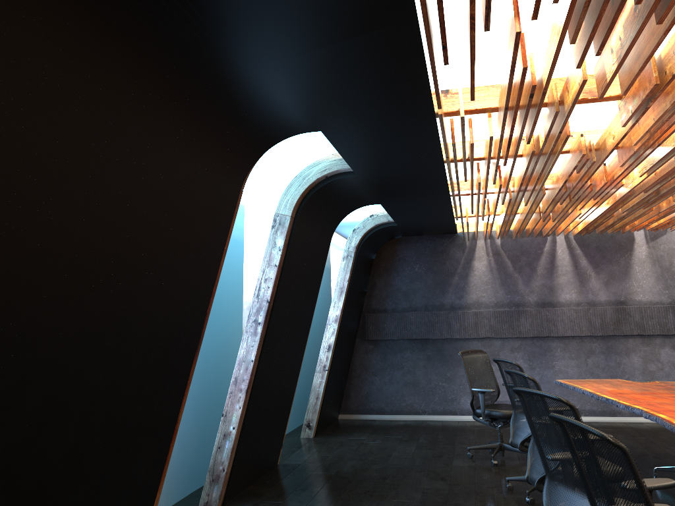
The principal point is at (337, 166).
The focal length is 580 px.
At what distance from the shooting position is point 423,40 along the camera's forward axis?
13.7ft

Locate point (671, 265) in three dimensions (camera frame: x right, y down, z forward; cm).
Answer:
(540, 161, 935)

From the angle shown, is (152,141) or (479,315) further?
(479,315)

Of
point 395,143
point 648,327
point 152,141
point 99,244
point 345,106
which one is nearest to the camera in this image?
point 99,244

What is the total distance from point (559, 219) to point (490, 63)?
4.25 meters

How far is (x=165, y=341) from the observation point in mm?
3768

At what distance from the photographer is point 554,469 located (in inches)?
129

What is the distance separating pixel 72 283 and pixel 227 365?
14.4 feet

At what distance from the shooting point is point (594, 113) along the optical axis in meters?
5.77

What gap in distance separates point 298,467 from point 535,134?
15.3 ft

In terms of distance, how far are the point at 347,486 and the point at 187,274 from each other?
3377mm

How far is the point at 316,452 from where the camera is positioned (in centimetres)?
738

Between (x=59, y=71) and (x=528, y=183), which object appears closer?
(x=59, y=71)

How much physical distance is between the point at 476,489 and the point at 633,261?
5461 mm

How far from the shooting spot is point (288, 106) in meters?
3.91

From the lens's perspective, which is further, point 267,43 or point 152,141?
point 152,141

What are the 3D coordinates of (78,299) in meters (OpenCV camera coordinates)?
(-1.29, 0.66, 2.87)

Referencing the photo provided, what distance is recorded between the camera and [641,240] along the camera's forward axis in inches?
376

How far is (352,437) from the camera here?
829 centimetres

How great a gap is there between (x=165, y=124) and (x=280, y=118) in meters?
0.99

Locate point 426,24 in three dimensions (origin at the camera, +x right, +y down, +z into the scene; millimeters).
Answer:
(402, -646, 2624)

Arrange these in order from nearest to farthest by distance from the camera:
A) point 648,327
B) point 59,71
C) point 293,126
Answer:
point 59,71 < point 293,126 < point 648,327

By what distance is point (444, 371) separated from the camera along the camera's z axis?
9.71 metres
